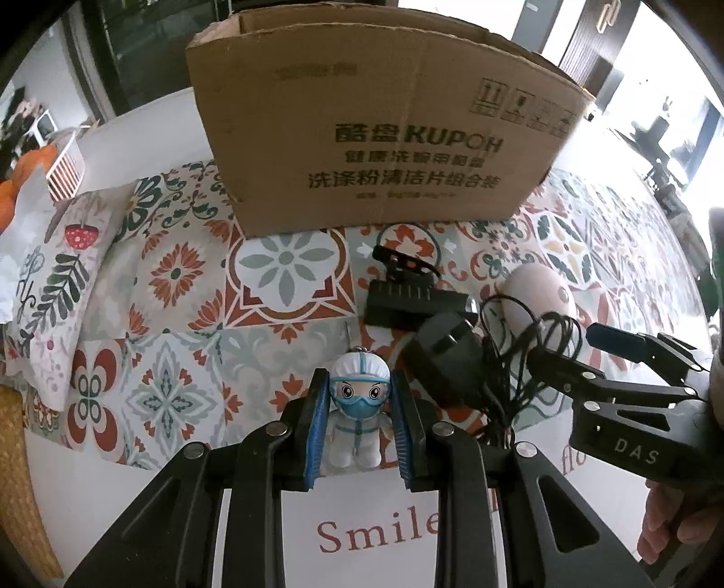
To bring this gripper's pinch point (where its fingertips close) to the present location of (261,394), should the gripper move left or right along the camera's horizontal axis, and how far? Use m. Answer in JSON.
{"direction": "left", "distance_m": 0.060}

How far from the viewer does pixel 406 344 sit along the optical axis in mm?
176

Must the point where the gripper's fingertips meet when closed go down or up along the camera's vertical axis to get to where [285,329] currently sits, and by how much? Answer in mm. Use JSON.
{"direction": "up", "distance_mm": 21}

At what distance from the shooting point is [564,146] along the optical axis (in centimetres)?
33.3

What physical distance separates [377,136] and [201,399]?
189 millimetres

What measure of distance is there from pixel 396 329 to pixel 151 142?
40.4 centimetres

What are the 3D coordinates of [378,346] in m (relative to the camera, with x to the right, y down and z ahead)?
(0.012, 0.025, 0.176)

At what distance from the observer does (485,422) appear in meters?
0.161

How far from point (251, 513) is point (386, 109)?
162 mm

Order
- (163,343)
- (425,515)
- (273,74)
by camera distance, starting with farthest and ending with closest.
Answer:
(163,343) > (425,515) > (273,74)

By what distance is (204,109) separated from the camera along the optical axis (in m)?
0.090

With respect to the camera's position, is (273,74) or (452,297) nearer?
(273,74)

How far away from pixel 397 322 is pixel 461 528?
0.136m

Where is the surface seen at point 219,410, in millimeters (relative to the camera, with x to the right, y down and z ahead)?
(-88, 65, 152)

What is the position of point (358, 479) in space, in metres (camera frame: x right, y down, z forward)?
(-0.001, 0.103, 0.144)

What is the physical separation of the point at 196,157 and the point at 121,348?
0.214 metres

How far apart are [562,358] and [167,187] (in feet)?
1.162

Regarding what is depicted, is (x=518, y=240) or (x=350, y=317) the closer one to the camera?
(x=350, y=317)

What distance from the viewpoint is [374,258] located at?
7.72 inches

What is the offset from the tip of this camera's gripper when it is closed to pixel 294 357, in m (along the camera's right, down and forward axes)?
(-0.040, -0.004, 0.039)

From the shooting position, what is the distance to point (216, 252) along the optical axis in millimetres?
193

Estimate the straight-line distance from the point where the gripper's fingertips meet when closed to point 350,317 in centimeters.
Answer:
5.9

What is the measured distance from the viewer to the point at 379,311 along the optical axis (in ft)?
0.541

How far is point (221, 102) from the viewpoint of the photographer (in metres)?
0.090

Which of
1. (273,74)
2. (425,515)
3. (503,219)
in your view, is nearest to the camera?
(273,74)

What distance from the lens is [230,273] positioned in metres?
0.186
